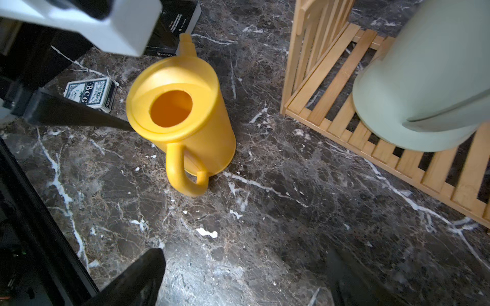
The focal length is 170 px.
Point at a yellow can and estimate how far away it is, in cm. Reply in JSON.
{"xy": [193, 100], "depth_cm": 15.4}
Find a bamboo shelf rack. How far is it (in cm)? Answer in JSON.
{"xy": [322, 33], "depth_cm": 22.1}
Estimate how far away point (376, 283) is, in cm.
6.7
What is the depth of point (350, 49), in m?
0.301
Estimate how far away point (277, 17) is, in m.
0.366
